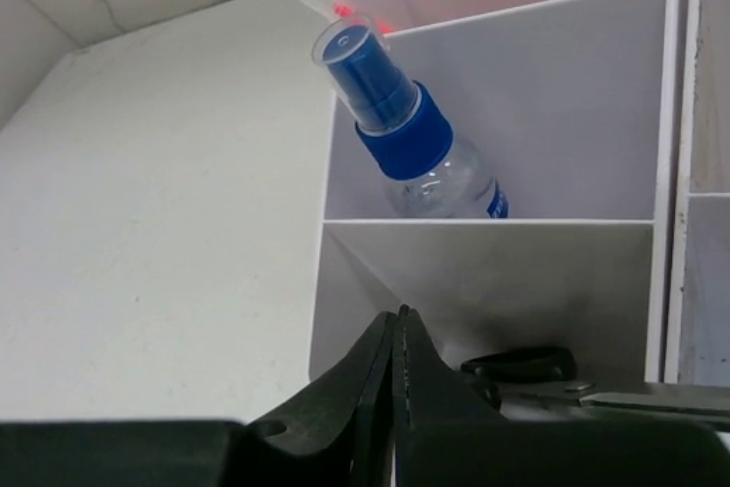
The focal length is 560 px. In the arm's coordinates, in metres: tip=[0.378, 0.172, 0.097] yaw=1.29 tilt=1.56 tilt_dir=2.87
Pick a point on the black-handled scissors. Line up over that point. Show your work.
Black-handled scissors: at (526, 368)
Going straight down, the gripper lands at: (495, 423)
Gap right in the picture ~ 0.022 m
Gap up in the picture ~ 0.002 m
Picture right, in the arm's axes = (cos(yaw), sin(yaw)) = (cos(1.29), sin(1.29)) = (0.277, 0.961)
Picture up, in the arm's axes = (-sin(yaw), cos(yaw)) = (-0.961, 0.277)
Move = gap right * picture right + gap up * picture up = 0.022 * (0.277, 0.961) + 0.002 * (-0.961, 0.277) = (0.004, 0.022) m
New position = tip + move = (0.378, 0.172) + (0.004, 0.022) = (0.382, 0.194) m
Length of the move = sqrt(0.004**2 + 0.022**2) = 0.022 m
Lined up before the move (within 0.02 m)? 0.022 >= 0.02, so no
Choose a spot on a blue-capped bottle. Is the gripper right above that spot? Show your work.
Blue-capped bottle: at (405, 134)
Going straight down, the gripper lands at: (495, 423)
Gap right in the picture ~ 0.017 m, ignoring height (the point only appears left of the landing spot because of the viewpoint)
Gap up in the picture ~ 0.035 m
Picture right, in the arm's axes = (cos(yaw), sin(yaw)) = (cos(1.29), sin(1.29)) = (0.277, 0.961)
Picture up, in the arm's axes = (-sin(yaw), cos(yaw)) = (-0.961, 0.277)
Move = gap right * picture right + gap up * picture up = 0.017 * (0.277, 0.961) + 0.035 * (-0.961, 0.277) = (-0.029, 0.026) m
New position = tip + move = (0.378, 0.172) + (-0.029, 0.026) = (0.349, 0.198) m
Length of the move = sqrt((-0.029)**2 + 0.026**2) = 0.039 m
Lined up (within 0.02 m)? 0.039 >= 0.02, so no
